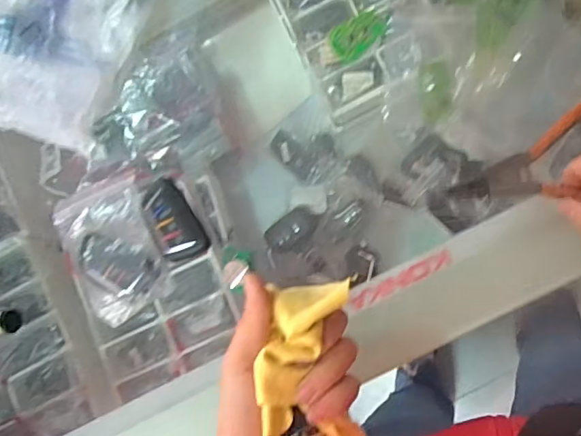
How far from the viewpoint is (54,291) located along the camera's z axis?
0.634 metres

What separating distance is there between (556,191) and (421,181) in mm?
327

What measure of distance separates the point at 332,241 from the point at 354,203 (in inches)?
2.31

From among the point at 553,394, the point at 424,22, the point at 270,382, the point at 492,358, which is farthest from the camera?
the point at 492,358

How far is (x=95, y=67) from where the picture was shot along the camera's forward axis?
0.409 metres

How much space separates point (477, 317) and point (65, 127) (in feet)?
1.111

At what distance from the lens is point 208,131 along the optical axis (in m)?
0.690

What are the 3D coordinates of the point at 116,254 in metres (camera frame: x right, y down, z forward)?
(-0.129, 0.027, 0.410)

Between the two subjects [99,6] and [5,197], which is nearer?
[99,6]

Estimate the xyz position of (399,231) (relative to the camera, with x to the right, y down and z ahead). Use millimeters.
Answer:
(146, 17, 645)

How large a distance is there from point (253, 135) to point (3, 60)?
351 millimetres

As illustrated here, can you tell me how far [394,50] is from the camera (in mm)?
611

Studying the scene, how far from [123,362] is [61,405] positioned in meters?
0.078

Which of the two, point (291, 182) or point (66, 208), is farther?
point (291, 182)

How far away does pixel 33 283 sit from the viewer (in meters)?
0.643

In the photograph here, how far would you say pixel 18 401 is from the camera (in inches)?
24.88

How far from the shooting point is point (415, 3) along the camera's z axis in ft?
1.956

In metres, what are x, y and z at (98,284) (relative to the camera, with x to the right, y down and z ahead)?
(-0.144, 0.050, 0.418)

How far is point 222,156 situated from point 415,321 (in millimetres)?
413

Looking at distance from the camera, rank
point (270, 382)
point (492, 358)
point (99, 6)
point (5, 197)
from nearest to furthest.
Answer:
point (270, 382), point (99, 6), point (5, 197), point (492, 358)

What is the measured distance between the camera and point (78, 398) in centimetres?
61.5

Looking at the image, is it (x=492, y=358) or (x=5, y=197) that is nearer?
(x=5, y=197)

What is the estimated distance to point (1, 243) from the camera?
66.6cm
